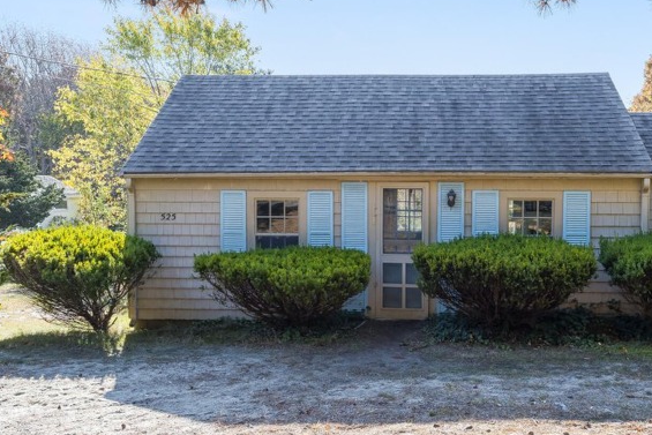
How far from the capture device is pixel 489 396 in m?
5.29

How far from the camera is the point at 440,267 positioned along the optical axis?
7.30 m

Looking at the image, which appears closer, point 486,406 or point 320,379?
point 486,406

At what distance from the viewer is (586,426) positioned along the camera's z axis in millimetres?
4341

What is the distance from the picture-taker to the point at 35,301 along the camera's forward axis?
8.52m

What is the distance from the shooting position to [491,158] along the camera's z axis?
8653mm

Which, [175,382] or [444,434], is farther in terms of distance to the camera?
[175,382]

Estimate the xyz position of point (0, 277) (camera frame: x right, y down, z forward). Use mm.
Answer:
(-4080, 762, 7829)

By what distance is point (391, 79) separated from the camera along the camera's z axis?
10942 mm

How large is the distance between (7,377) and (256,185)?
4.03 meters

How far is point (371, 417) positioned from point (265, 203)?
16.1 feet

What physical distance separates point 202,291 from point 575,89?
285 inches

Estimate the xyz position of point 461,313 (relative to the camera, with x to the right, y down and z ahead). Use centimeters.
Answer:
(190, 135, 807)

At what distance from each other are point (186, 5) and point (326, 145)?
496cm

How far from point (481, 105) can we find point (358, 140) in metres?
2.37

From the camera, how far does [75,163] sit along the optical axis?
1695cm

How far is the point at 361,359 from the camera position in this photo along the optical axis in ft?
23.0

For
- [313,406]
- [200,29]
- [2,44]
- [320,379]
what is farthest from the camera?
[2,44]

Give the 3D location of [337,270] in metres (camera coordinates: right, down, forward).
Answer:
(0.16, 0.68, 7.49)

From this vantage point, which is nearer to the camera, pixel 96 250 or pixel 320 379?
pixel 320 379

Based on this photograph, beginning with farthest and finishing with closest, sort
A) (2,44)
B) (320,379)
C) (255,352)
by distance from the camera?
(2,44) → (255,352) → (320,379)

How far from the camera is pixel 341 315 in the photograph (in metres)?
8.59

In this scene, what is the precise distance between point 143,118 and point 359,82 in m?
9.95
